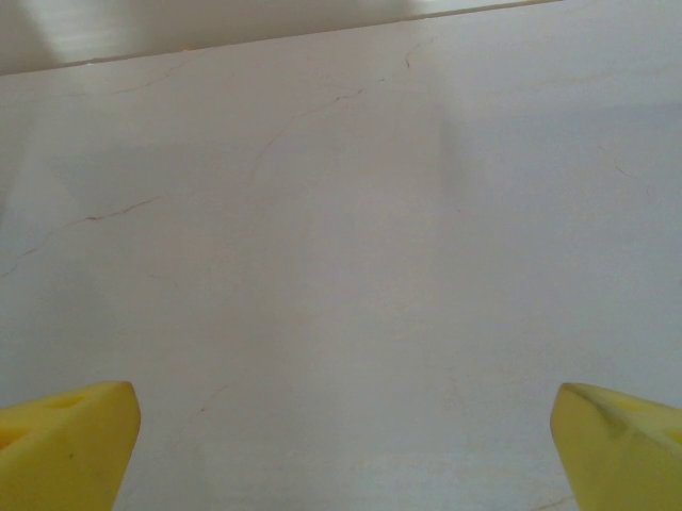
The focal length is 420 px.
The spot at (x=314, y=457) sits 155 mm from the camera.
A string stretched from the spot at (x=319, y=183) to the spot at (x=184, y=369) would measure 128 mm.
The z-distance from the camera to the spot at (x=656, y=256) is 185 mm.
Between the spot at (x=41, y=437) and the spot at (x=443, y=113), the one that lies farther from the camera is the spot at (x=443, y=113).
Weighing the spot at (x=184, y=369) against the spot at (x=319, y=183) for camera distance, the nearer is the spot at (x=184, y=369).
